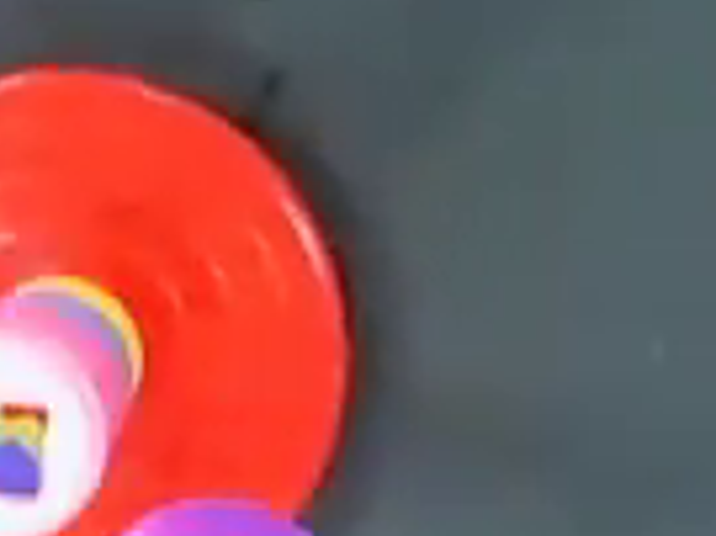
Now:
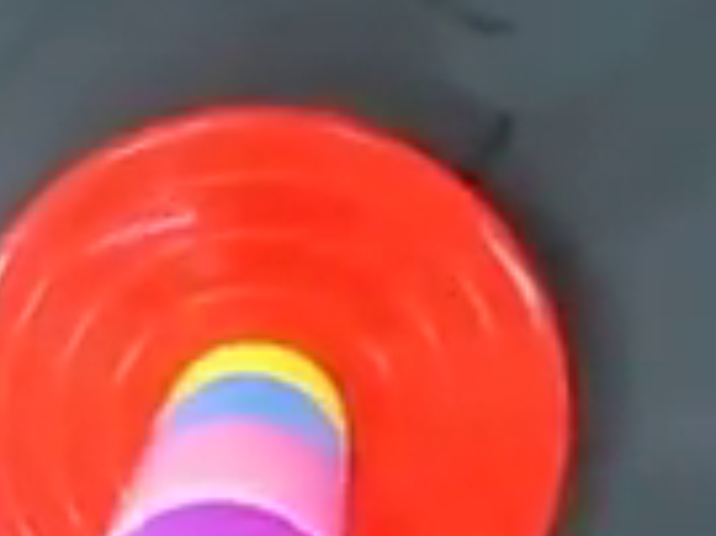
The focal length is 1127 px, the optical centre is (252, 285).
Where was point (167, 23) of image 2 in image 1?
out of view
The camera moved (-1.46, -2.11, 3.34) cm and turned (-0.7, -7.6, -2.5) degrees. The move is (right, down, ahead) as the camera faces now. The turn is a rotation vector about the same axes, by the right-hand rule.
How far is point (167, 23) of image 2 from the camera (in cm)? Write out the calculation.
In image 1: out of view, so can't triangulate
Depth by eye: about 31.0 cm
